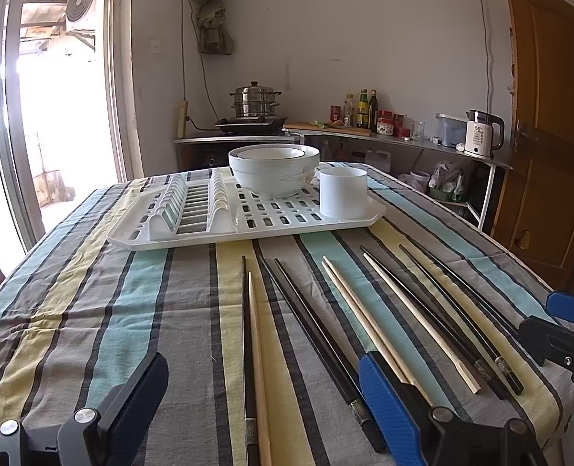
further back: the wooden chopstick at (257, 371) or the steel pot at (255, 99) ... steel pot
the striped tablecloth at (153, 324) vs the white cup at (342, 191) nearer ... striped tablecloth
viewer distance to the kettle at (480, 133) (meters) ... 1.15
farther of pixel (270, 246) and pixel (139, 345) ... pixel (270, 246)
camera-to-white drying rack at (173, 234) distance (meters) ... 0.35
